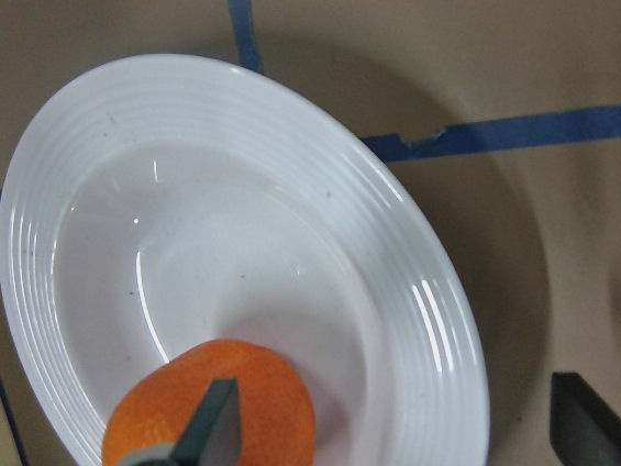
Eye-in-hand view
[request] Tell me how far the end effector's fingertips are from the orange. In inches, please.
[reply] 1.8 inches
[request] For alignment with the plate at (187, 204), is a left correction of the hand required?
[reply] Yes
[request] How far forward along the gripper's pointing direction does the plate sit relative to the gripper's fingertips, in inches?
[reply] 2.0 inches
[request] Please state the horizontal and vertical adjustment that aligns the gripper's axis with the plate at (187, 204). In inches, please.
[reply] 3.1 inches left, 2.0 inches up
